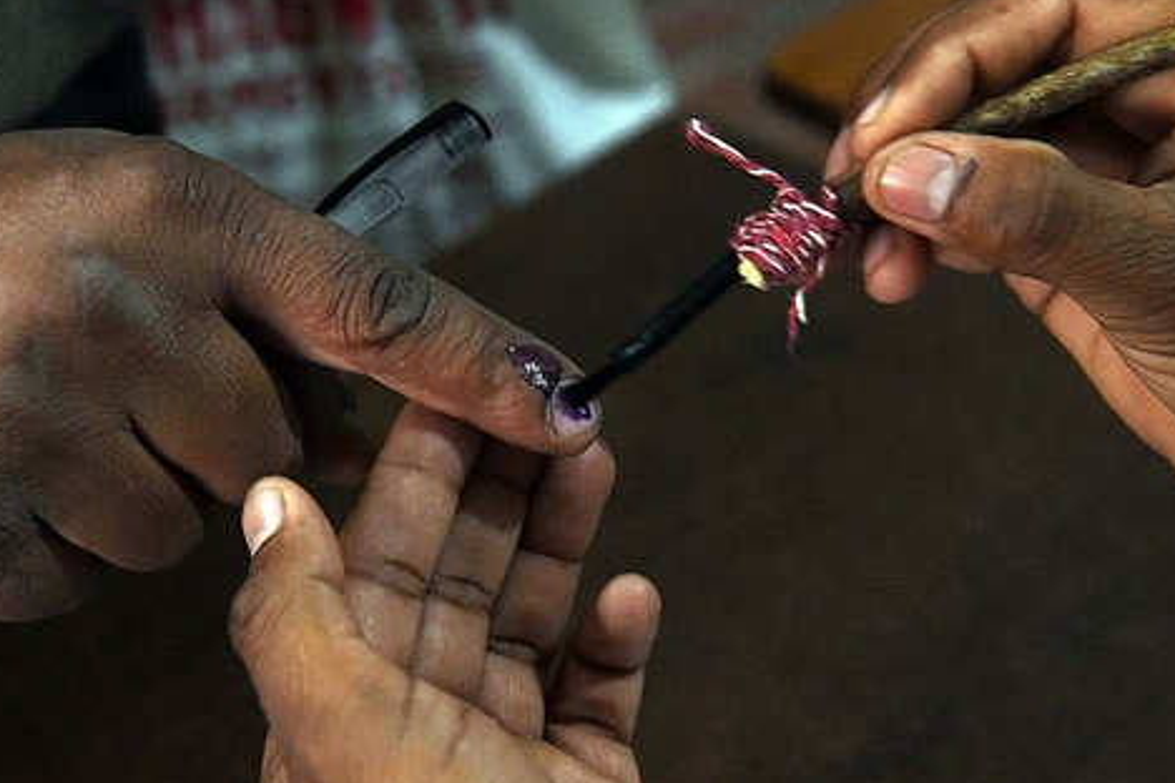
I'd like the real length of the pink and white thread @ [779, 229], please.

41 millimetres

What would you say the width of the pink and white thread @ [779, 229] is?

20 millimetres

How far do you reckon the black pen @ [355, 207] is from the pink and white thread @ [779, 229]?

79 millimetres

